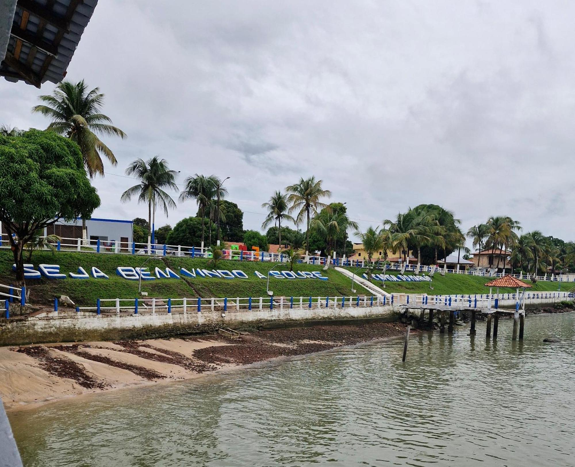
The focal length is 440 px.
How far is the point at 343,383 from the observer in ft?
66.5

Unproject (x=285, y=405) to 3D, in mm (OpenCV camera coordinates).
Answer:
(-81, 6482, 16625)

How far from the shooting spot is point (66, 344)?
21672mm

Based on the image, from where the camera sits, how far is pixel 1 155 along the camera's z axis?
22422mm

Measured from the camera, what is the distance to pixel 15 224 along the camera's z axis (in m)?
25.9

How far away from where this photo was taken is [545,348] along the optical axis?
32.6m

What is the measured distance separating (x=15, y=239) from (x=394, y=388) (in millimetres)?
28202

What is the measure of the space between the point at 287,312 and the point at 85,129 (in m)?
20.9

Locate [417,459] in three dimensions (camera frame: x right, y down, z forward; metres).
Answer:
(3.64, 6.34, 12.35)

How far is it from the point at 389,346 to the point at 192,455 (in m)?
21.3

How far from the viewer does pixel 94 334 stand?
2331 cm

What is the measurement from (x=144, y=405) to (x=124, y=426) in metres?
2.13

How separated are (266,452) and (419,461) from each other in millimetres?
4282

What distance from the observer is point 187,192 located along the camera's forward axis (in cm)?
6134

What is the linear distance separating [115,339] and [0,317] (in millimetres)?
5722

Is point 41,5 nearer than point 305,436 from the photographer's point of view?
Yes

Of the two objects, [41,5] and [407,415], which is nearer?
[41,5]

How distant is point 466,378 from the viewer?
22094 millimetres

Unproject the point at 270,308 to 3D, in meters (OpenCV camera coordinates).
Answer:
(-1.28, 5.64, 33.03)

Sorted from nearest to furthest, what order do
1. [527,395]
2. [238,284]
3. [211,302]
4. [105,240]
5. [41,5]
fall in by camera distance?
[41,5] → [527,395] → [211,302] → [238,284] → [105,240]

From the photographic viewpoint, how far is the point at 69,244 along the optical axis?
3534 centimetres

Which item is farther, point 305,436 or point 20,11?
point 305,436

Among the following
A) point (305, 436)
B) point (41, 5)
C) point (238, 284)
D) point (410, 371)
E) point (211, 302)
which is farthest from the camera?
point (238, 284)
